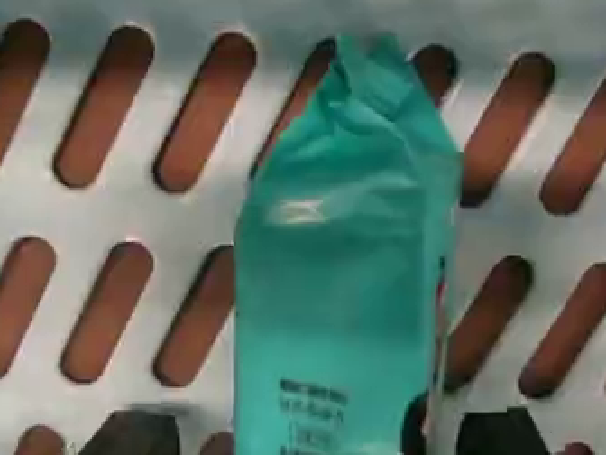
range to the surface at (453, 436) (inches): 6.7
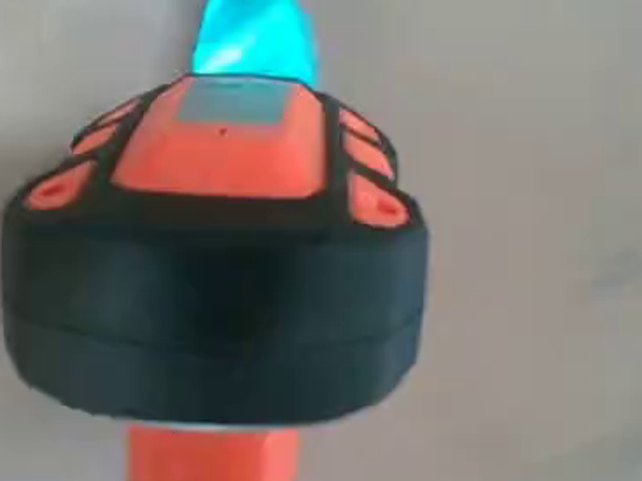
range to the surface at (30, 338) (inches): 2.9
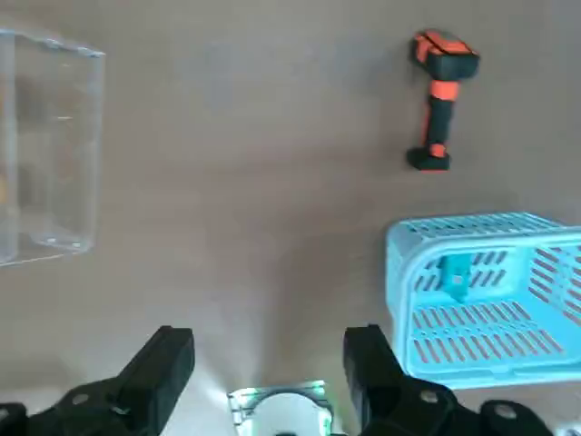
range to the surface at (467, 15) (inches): 19.8
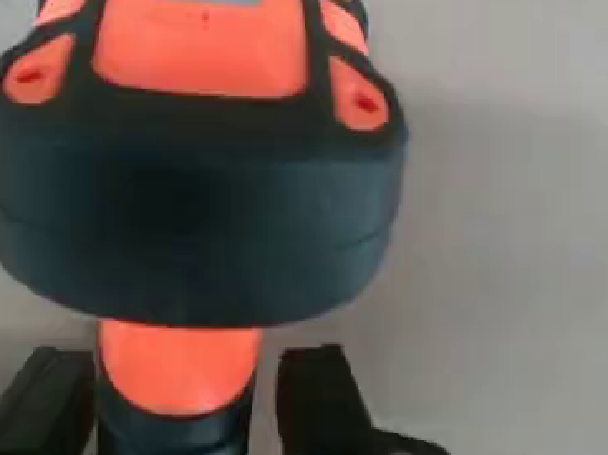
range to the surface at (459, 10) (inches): 7.0
